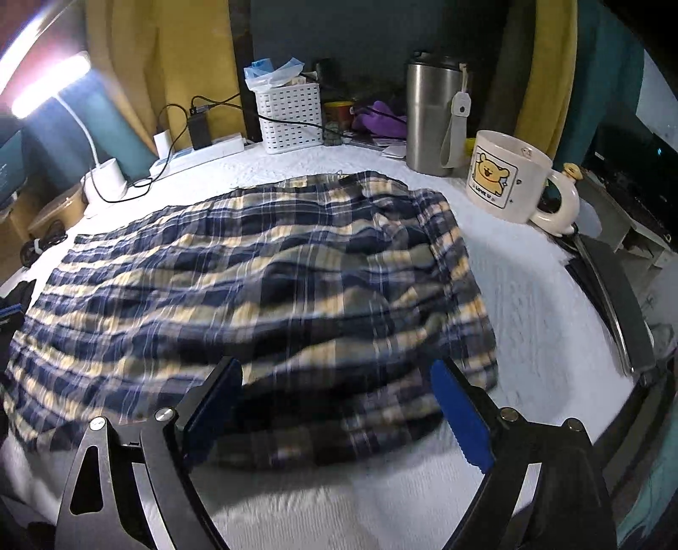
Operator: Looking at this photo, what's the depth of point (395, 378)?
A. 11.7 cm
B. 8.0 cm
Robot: A. 11.7 cm
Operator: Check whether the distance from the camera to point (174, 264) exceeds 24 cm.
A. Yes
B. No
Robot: B. No
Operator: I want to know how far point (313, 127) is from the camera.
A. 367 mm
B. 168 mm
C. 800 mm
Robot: A. 367 mm
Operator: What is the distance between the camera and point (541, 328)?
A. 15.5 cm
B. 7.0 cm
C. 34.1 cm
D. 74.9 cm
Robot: A. 15.5 cm
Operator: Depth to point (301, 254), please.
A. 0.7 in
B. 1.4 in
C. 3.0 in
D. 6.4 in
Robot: D. 6.4 in
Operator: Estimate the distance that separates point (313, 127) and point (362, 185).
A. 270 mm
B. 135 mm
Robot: A. 270 mm
